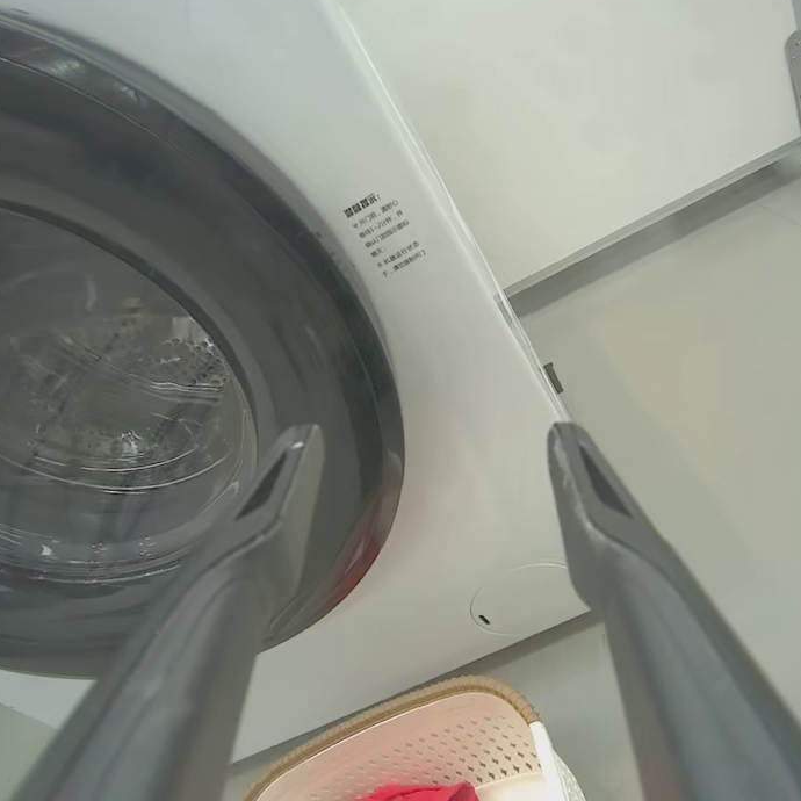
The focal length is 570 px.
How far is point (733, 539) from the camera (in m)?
0.585
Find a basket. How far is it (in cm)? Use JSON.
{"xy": [459, 733], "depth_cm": 48.6}
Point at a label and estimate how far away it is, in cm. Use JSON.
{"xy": [376, 216], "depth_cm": 33.7}
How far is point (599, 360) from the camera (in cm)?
91.1
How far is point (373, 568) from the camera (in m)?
0.505
